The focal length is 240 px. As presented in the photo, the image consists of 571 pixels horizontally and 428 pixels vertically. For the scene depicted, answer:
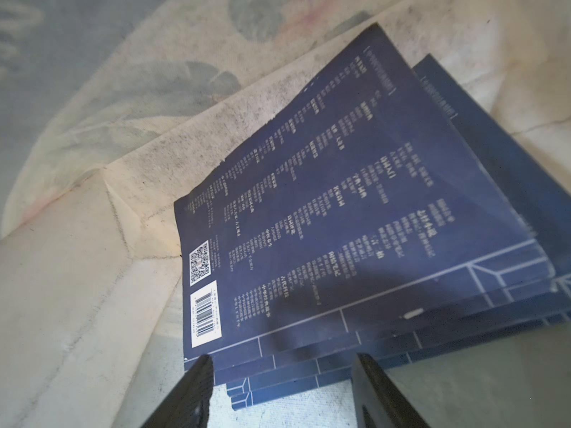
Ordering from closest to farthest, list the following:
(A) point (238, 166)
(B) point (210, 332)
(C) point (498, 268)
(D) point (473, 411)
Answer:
(C) point (498, 268) → (D) point (473, 411) → (B) point (210, 332) → (A) point (238, 166)

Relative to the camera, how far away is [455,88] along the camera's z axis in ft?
0.395

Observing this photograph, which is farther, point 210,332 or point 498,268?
point 210,332

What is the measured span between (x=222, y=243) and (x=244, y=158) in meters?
0.061

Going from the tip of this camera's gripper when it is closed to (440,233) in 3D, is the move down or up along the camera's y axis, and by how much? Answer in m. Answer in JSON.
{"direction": "up", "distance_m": 0.047}

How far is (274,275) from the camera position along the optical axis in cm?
13.8

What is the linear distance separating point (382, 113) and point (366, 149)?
19mm

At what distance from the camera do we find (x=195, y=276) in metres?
0.176

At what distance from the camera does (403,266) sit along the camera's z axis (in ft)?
0.335

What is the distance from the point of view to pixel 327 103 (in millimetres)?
148

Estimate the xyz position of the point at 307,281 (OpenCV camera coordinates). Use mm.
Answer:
(11, 34, 126)

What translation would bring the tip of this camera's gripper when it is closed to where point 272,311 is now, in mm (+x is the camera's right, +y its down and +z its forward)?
(-7, -3, 39)

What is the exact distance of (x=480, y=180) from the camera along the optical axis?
0.094 metres

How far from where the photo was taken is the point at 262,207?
158mm

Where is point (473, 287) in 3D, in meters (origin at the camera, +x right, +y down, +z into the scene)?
(0.069, 0.025, 0.088)

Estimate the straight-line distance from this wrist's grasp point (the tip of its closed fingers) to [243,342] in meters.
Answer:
0.052

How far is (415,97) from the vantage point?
11.8cm

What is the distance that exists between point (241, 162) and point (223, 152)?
0.020 metres

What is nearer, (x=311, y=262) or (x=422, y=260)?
(x=422, y=260)

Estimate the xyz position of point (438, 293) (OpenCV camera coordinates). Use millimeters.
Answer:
(60, 29, 93)

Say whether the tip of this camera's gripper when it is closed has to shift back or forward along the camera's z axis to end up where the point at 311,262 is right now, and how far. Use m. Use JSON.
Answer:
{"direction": "forward", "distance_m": 0.034}

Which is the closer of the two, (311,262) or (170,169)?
(311,262)

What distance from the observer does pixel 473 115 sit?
11.1cm

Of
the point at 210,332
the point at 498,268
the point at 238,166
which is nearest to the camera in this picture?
the point at 498,268

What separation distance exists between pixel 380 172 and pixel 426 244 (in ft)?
0.125

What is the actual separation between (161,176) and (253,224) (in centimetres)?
9.4
